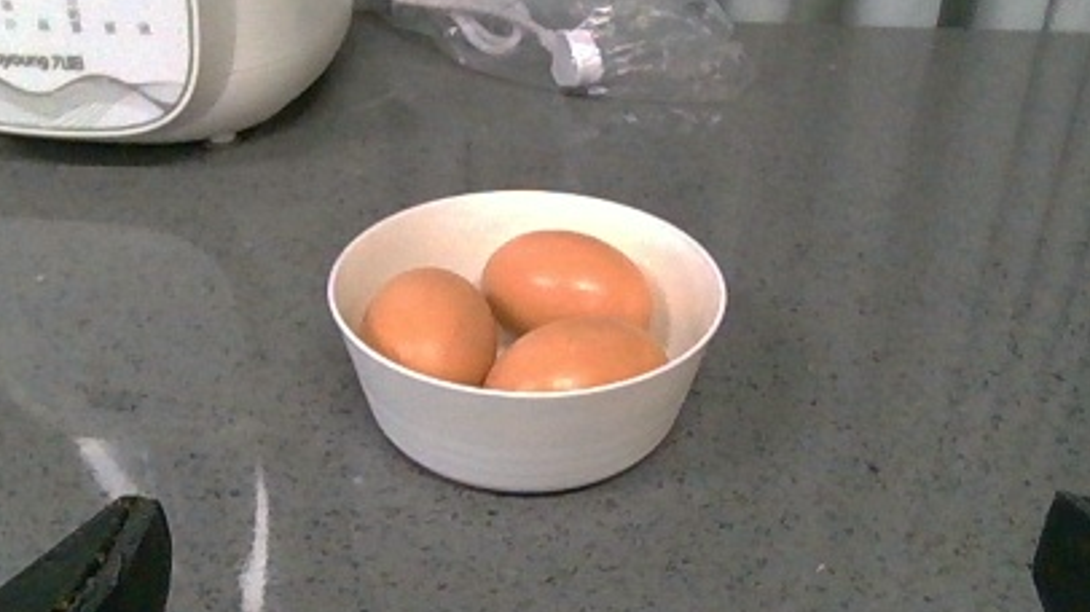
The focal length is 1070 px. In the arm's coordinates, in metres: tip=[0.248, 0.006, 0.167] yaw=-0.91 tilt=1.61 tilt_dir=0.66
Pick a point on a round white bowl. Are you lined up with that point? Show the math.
Round white bowl: at (527, 409)
Where the gripper would land, going straight down: below the image
Error right in the image ≈ -0.003 m
Error up in the image ≈ 0.153 m
Image right, in the arm's axes = (cos(yaw), sin(yaw)) = (cos(-0.91), sin(-0.91)) = (0.614, -0.790)
Image up, in the arm's axes = (-sin(yaw), cos(yaw)) = (0.790, 0.614)
Move = error right × image right + error up × image up = -0.003 × (0.614, -0.790) + 0.153 × (0.790, 0.614) = (0.119, 0.096) m
New position = tip + move = (0.248, 0.006) + (0.119, 0.096) = (0.367, 0.102) m
Distance to move = √(0.119² + 0.096²) = 0.153 m
Lined up (within 0.02 m)? 0.153 ≥ 0.02, so no
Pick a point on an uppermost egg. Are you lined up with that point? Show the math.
Uppermost egg: at (567, 277)
Where the gripper would land, going straight down: below the image
Error right in the image ≈ 0.012 m
Error up in the image ≈ 0.225 m
Image right, in the arm's axes = (cos(yaw), sin(yaw)) = (cos(-0.91), sin(-0.91)) = (0.614, -0.790)
Image up, in the arm's axes = (-sin(yaw), cos(yaw)) = (0.790, 0.614)
Move = error right × image right + error up × image up = 0.012 × (0.614, -0.790) + 0.225 × (0.790, 0.614) = (0.185, 0.129) m
New position = tip + move = (0.248, 0.006) + (0.185, 0.129) = (0.433, 0.135) m
Distance to move = √(0.185² + 0.129²) = 0.226 m
Lined up (within 0.02 m)? 0.226 ≥ 0.02, so no
